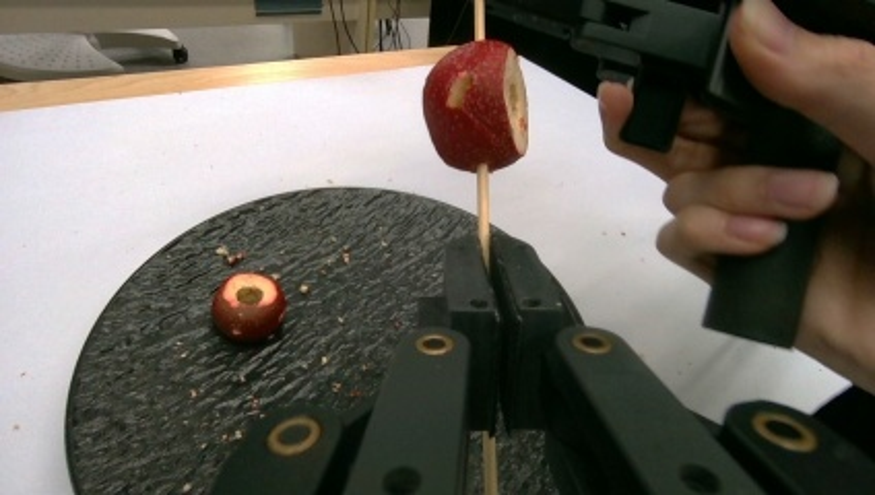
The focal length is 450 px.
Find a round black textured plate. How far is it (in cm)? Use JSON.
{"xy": [174, 386], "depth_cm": 16.9}
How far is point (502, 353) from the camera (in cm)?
7.7
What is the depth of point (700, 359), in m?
0.240
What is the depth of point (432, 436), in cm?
5.1
